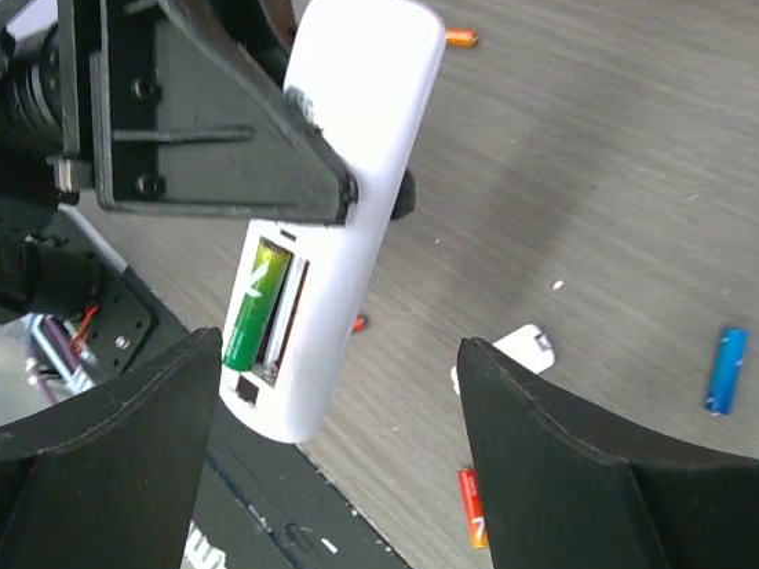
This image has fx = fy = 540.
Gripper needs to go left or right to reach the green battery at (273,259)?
Left
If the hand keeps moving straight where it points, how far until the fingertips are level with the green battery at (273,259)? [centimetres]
2.8 centimetres
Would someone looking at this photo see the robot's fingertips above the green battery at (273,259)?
No
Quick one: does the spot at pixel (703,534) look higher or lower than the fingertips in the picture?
Lower
